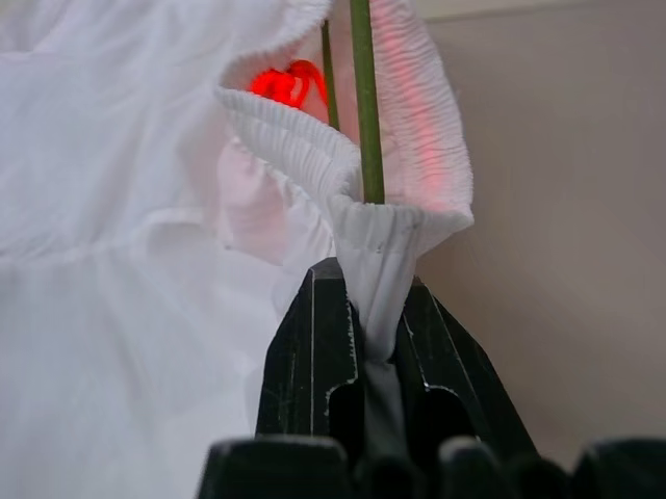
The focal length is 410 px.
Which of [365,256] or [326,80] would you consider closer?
[365,256]

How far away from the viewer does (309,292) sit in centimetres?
6.9

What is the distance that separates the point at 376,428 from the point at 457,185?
6.3 cm

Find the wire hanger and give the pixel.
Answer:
(360, 94)

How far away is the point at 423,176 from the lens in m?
0.10

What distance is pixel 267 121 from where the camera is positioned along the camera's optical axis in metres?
0.11

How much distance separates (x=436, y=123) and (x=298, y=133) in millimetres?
36

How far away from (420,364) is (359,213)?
2.4 centimetres

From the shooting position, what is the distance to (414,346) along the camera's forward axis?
0.06 meters

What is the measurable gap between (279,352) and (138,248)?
0.14m

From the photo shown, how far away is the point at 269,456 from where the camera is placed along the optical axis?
49mm

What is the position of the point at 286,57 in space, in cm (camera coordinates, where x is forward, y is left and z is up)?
(13.1, 1.3, 6.0)

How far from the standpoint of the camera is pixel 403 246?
0.06m

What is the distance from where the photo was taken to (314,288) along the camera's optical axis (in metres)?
0.07

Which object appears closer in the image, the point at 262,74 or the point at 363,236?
the point at 363,236

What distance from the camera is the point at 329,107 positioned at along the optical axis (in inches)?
5.04

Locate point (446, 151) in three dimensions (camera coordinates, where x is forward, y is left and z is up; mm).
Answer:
(105, -30, 24)
